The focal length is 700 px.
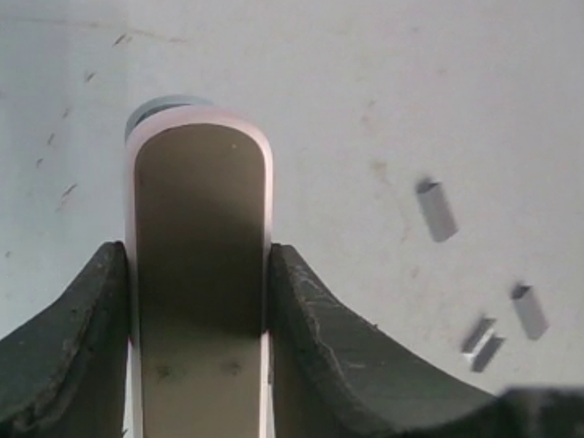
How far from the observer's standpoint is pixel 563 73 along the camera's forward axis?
43.5 cm

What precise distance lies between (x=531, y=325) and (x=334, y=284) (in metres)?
0.142

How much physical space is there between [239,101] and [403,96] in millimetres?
98

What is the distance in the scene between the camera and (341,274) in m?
0.308

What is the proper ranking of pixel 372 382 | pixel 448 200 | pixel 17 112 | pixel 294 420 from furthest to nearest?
pixel 448 200
pixel 17 112
pixel 294 420
pixel 372 382

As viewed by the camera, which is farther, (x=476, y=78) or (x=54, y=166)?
(x=476, y=78)

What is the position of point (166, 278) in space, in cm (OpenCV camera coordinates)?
(-2.5, 1.1, 13.4)

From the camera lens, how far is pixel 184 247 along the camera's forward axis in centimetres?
13.2

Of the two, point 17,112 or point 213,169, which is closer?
point 213,169

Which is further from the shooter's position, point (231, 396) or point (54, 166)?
point (54, 166)

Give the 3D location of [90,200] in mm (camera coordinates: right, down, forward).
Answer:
(-70, -6, 233)

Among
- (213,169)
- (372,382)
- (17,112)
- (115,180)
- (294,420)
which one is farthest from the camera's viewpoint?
(115,180)

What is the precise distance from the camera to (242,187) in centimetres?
13.1

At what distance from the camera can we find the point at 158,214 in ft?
0.422

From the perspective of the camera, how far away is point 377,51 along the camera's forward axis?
13.02 inches

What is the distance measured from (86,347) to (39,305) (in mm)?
144

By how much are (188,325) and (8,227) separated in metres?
0.105

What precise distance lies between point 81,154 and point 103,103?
0.020 m

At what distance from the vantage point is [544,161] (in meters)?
0.415

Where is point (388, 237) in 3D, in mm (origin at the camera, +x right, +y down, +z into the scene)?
(43, 8, 328)

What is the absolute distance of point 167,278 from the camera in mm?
134

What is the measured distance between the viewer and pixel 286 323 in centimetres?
10.9
